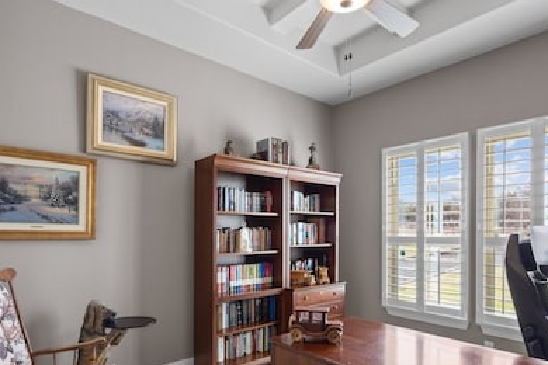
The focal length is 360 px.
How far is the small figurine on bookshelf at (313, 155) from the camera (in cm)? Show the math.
Opposite edges: (314, 142), (311, 168)
Physical size ≈ 29.3 cm
Apparent size = √((314 − 311)² + (168 − 142)²) = 26 px
Depth = focal length × physical size / apparent size = 360 × 29.3 / 26 = 405.7 cm
